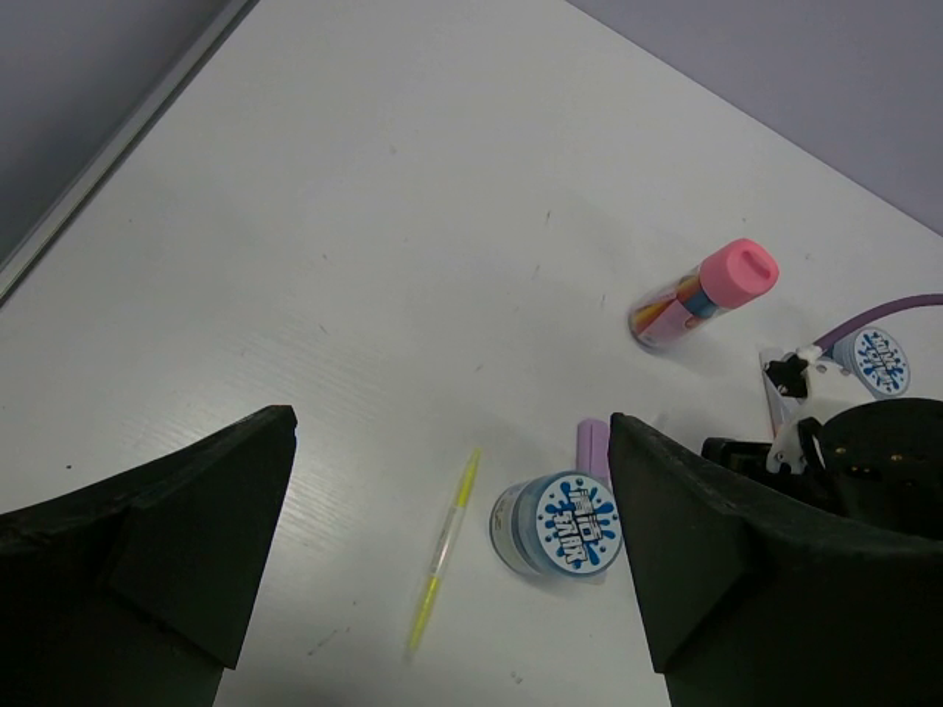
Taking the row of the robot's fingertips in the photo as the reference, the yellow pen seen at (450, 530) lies below it.
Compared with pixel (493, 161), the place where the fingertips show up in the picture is lower.
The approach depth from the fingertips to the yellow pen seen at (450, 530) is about 76 millimetres.
